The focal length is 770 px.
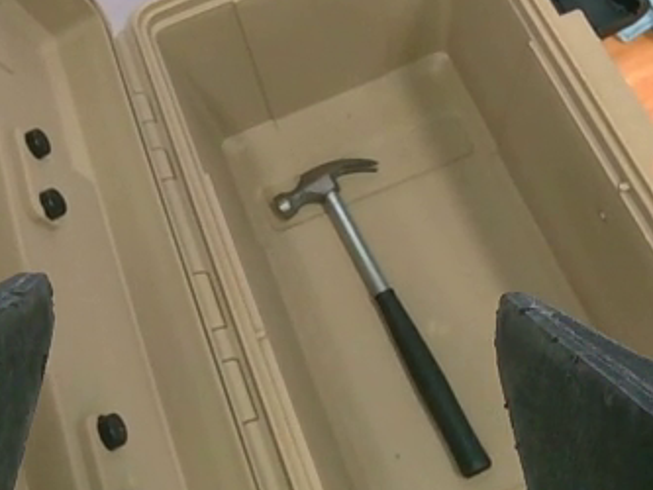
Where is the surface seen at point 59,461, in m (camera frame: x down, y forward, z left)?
(0.069, 0.242, 0.085)

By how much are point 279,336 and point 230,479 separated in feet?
0.367

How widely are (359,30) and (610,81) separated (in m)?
0.193

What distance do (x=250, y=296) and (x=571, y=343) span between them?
29.6 centimetres

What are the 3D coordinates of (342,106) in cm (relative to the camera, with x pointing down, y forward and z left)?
(-11.0, 61.0, -1.2)

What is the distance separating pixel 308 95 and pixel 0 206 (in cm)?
35.3

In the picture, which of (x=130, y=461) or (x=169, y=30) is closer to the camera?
(x=130, y=461)

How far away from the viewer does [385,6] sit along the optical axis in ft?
1.740

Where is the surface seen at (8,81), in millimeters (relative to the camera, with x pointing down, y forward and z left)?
(-81, 367, 158)

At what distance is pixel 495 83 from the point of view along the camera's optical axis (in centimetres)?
52.5

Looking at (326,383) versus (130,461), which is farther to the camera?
(326,383)

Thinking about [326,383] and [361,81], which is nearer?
[326,383]

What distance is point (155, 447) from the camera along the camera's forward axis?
0.994 feet

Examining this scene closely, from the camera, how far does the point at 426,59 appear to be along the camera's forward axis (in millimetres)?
607

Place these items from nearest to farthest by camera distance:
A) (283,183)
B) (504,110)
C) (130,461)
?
(130,461) → (504,110) → (283,183)

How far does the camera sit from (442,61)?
1.990 feet

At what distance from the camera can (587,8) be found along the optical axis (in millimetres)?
479

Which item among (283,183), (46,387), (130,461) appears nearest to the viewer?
(46,387)

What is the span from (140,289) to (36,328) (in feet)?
0.791

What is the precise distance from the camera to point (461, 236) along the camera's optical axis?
57.0 cm

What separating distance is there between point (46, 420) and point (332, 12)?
13.91 inches

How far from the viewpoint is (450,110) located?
601mm

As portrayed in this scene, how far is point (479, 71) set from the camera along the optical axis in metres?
0.549
